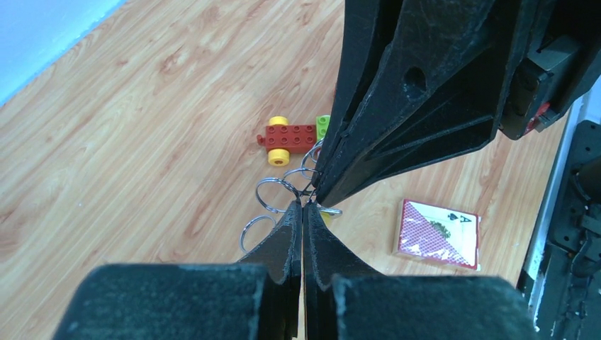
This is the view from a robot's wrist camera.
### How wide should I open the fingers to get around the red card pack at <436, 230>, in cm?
6.4 centimetres

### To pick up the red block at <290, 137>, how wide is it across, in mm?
31 millimetres

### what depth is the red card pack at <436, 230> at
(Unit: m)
0.353 metres

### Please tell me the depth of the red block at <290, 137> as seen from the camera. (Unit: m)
0.388 metres

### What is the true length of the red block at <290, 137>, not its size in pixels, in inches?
2.9 inches

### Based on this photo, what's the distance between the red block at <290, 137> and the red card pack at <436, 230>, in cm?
20.6 centimetres

